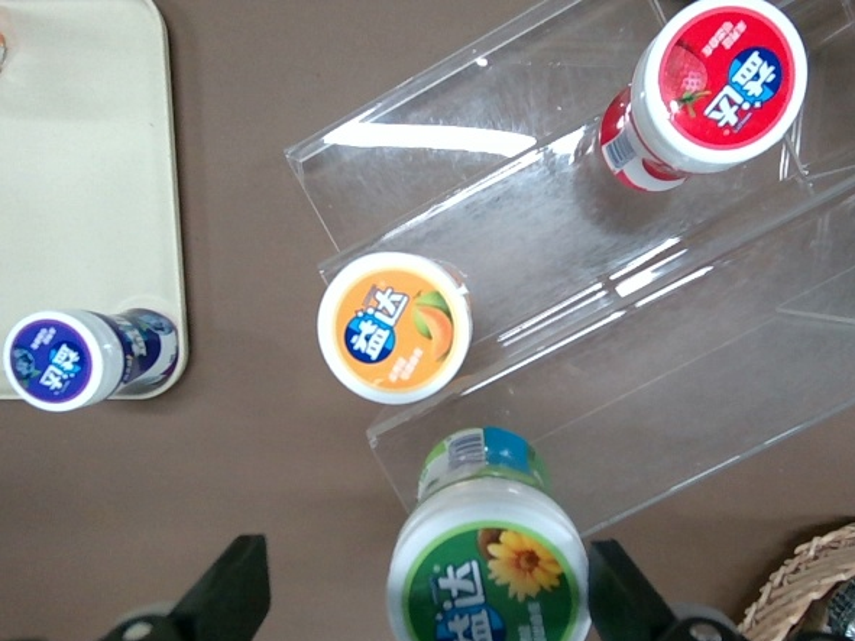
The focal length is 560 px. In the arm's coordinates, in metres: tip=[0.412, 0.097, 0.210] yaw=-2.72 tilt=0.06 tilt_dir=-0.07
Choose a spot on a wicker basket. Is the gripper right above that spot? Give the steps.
Wicker basket: at (834, 557)
Going straight down, the gripper lands at: (434, 539)
Error right in the picture ≈ 0.217 m
Error up in the picture ≈ -0.095 m
Picture right, in the arm's axes = (cos(yaw), sin(yaw)) = (cos(-2.72), sin(-2.72)) = (-0.912, -0.409)
Picture up, in the arm's axes = (-sin(yaw), cos(yaw)) = (0.409, -0.912)
Move = error right × picture right + error up × picture up = 0.217 × (-0.912, -0.409) + (-0.095) × (0.409, -0.912) = (-0.237, -0.002) m
Goal = tip + move = (0.412, 0.097) + (-0.237, -0.002) = (0.175, 0.095) m
Distance to move = √((-0.237)² + (-0.002)²) = 0.237 m
Lined up (within 0.02 m)? 0.237 ≥ 0.02, so no
